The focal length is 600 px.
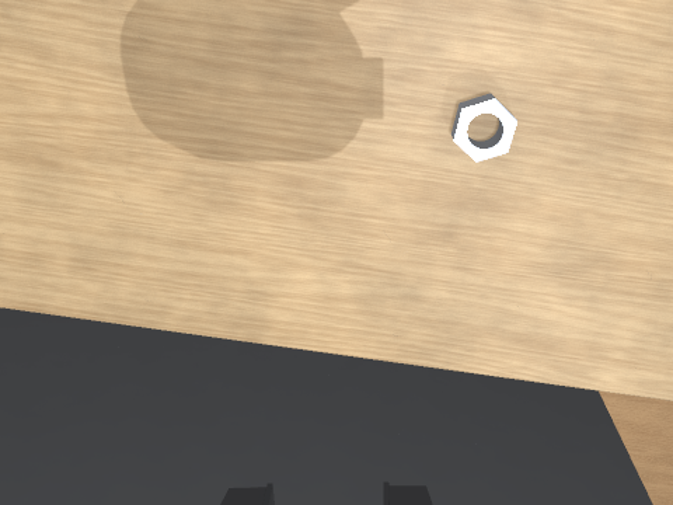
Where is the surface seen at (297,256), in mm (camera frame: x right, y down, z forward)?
(-25, 2, 398)

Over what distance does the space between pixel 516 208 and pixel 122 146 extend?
0.246 meters

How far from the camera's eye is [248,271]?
0.406 meters

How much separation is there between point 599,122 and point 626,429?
4.089 feet

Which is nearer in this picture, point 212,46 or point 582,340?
point 212,46

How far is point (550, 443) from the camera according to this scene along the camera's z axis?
860mm

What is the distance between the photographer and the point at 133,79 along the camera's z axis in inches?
14.14

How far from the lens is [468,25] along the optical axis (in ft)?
1.079

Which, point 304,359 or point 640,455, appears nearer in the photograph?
point 304,359

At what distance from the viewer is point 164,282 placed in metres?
0.416

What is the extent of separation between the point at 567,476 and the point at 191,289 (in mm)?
632

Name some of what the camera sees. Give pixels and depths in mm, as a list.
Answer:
- nut (488, 145): 345 mm

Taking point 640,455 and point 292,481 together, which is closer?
point 292,481

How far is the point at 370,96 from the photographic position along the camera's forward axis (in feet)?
1.149

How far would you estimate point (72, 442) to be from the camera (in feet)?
2.541

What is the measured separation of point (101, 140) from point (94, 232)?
6.3cm

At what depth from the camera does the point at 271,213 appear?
387 mm

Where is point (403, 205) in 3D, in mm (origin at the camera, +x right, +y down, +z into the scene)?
(42, -29, 377)
